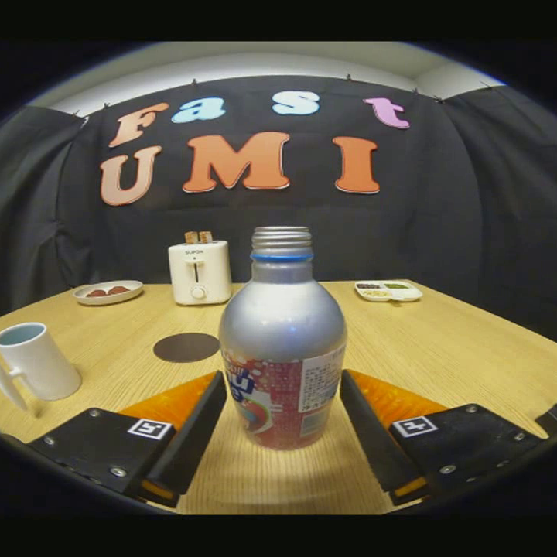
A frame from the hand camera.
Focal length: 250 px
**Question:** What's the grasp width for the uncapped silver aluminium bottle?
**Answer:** Somewhere near 6 cm.

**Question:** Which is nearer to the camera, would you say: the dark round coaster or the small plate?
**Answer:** Should be the dark round coaster.

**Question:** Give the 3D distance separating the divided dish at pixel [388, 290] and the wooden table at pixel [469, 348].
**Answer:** 33 cm

